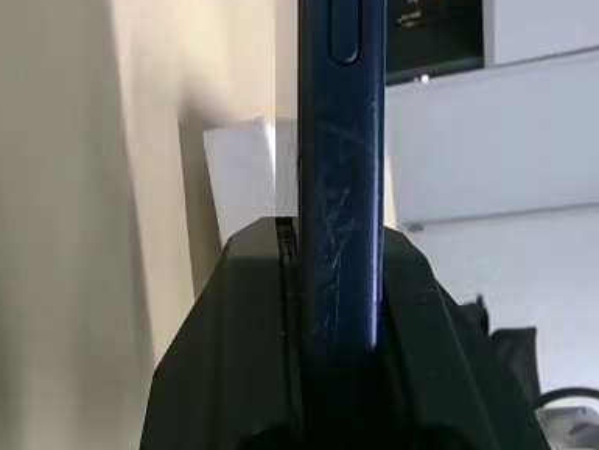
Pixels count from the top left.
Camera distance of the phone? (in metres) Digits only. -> 0.06
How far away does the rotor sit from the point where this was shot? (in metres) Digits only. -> rotor not found
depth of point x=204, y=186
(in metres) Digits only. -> 0.23
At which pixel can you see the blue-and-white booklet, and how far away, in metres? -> no blue-and-white booklet in view
